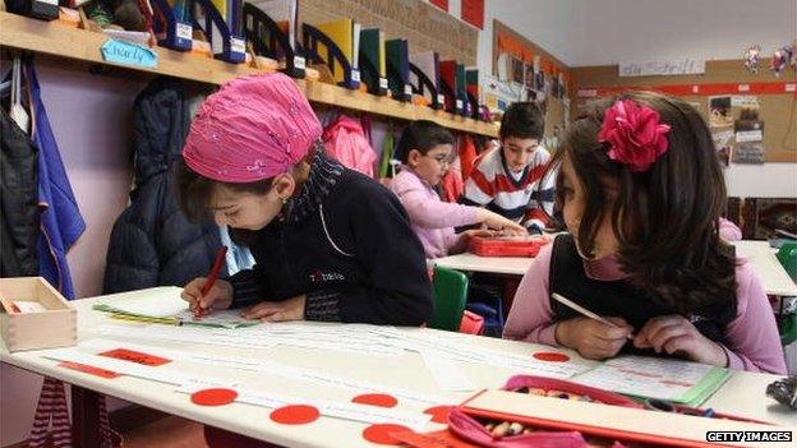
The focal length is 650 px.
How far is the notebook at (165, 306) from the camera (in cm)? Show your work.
Endpoints: (93, 309), (256, 320)
Physical size ≈ 35.3 cm
Size in pixels = √((256 - 93)² + (320 - 309)²) = 163 px
Depth = focal length · physical size / size in pixels = 650 · 35.3 / 163 = 140.8 cm
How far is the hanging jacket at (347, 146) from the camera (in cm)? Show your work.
Endpoints: (341, 114), (373, 177)
Physical size ≈ 32.1 cm
Size in pixels = √((373 - 341)² + (177 - 114)²) = 71 px
Depth = focal length · physical size / size in pixels = 650 · 32.1 / 71 = 293.9 cm
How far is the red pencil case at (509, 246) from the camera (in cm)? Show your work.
Endpoints: (469, 242), (548, 242)
Physical size ≈ 32.2 cm
Size in pixels = 548 - 469 = 79 px
Depth = focal length · physical size / size in pixels = 650 · 32.2 / 79 = 264.9 cm
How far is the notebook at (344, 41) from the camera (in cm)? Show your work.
Endpoints: (320, 23), (359, 82)
Physical size ≈ 31.1 cm
Size in pixels = √((359 - 320)² + (82 - 23)²) = 71 px
Depth = focal length · physical size / size in pixels = 650 · 31.1 / 71 = 284.7 cm
